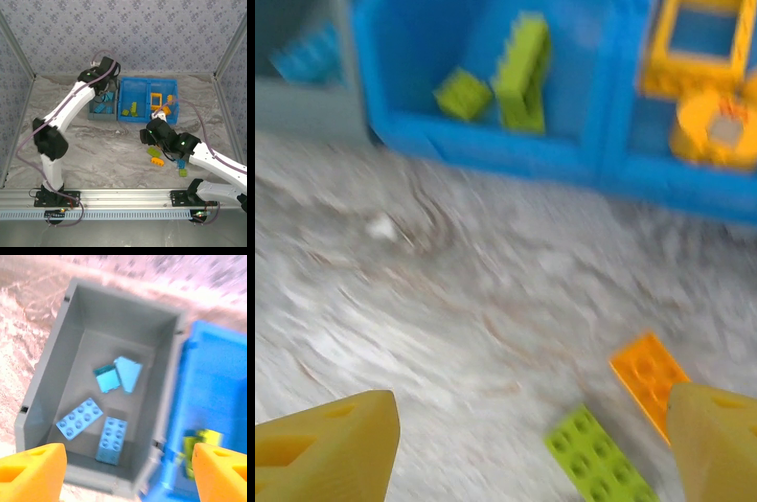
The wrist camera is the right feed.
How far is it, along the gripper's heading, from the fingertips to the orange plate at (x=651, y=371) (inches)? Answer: roughly 4.4 inches
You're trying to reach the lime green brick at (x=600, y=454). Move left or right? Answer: right
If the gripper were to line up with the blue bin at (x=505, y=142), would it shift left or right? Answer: left
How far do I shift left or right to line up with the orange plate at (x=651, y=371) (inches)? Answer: right 2.8 inches
